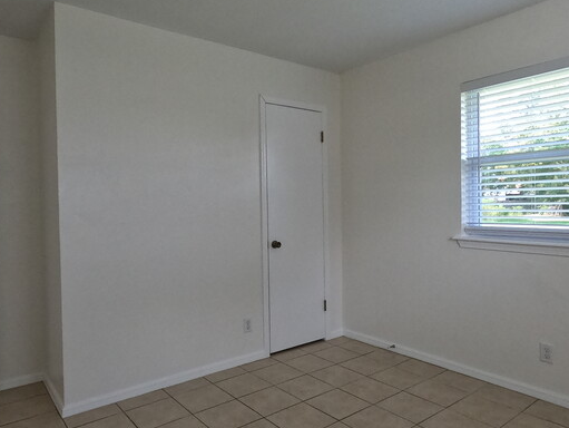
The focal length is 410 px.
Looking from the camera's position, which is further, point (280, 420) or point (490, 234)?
point (490, 234)

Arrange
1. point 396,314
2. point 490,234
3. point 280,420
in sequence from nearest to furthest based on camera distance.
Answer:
point 280,420, point 490,234, point 396,314

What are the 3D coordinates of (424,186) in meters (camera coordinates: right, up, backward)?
(1.15, 0.22, -3.41)

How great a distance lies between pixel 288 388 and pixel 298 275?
1095mm

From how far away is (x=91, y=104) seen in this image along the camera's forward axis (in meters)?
2.70

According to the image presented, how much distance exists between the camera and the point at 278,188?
3688 millimetres

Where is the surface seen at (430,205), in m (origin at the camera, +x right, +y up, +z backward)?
(1.18, 0.07, -3.37)

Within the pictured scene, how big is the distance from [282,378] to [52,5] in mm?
3000

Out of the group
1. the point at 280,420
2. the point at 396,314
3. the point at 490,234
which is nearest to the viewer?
the point at 280,420

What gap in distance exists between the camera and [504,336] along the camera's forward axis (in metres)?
2.94

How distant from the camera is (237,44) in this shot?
330 cm

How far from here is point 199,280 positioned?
320 centimetres

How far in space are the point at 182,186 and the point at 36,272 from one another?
1.32 metres

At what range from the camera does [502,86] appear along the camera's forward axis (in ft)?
9.66

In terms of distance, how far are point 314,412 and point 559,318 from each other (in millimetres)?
1676

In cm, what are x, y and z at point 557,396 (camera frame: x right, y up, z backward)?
(176, -117, -269)

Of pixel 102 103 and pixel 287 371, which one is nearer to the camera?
pixel 102 103

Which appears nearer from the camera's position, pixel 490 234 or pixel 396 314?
pixel 490 234

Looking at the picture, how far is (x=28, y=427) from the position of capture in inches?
97.3

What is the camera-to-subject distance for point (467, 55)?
3.10 metres

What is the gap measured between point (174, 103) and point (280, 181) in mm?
1140

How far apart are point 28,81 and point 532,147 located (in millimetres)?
3670

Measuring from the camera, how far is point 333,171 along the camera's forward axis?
162 inches
